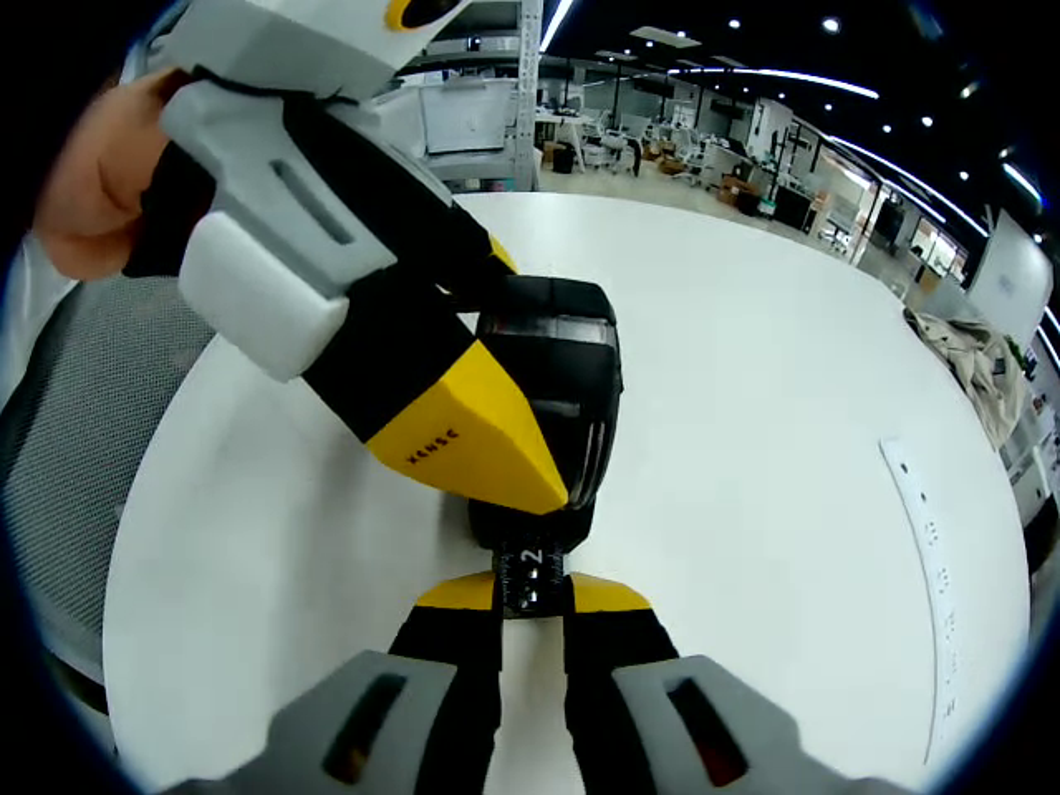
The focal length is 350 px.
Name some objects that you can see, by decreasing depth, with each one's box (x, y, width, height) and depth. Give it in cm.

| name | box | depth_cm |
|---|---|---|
| cardboard box | [658, 156, 28, 20] | 370.7 |
| white office chair | [672, 128, 35, 59] | 357.7 |
| white office chair | [601, 131, 35, 43] | 352.2 |
| white office chair | [581, 144, 30, 25] | 349.0 |
| cardboard box | [719, 176, 41, 31] | 320.8 |

